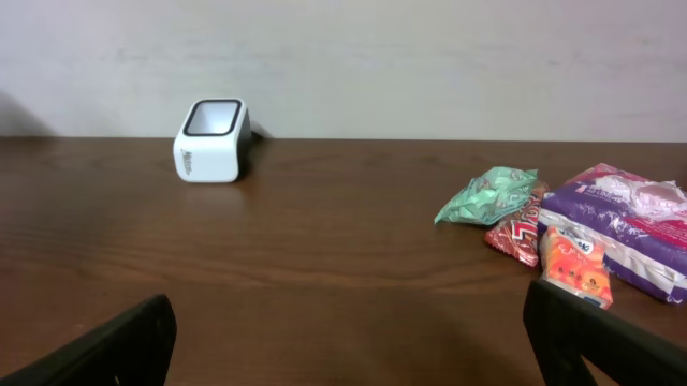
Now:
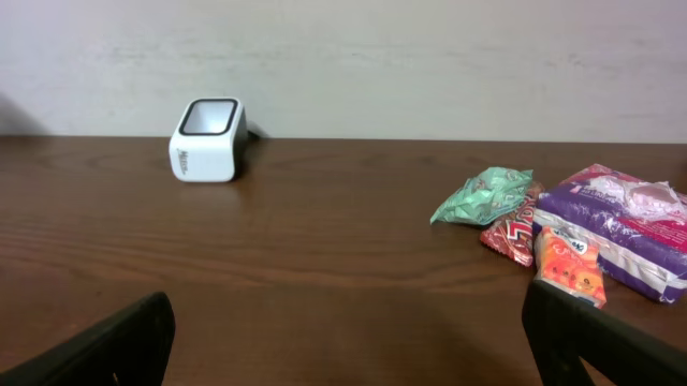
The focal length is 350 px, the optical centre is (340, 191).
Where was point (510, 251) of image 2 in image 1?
[515, 251]
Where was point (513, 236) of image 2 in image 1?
[518, 236]
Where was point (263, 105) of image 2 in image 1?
[266, 105]
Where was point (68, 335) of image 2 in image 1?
[73, 335]
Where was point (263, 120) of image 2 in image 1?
[266, 120]
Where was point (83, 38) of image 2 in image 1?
[87, 39]
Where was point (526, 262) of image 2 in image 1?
[531, 262]
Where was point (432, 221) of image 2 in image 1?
[436, 221]
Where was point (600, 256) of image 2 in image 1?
[606, 256]
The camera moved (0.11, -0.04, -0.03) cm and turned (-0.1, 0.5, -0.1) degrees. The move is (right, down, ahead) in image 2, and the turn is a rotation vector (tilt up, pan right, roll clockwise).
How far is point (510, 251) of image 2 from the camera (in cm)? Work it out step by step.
In image 1: (515, 251)
Lens distortion: small
With the camera's turn undone = (515, 251) rotated by (0.1, -0.5, 0.1) degrees = (511, 250)
Shift in x = 511 - 510 = 1 px, too small to triangulate
Estimated depth ≈ 34.5 cm
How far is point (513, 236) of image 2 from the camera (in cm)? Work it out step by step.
In image 1: (518, 236)
Lens distortion: small
With the camera's turn undone = (518, 236) rotated by (0.1, -0.5, 0.1) degrees = (514, 235)
Shift in x = 514 - 513 = 1 px, too small to triangulate
Estimated depth ≈ 34.9 cm
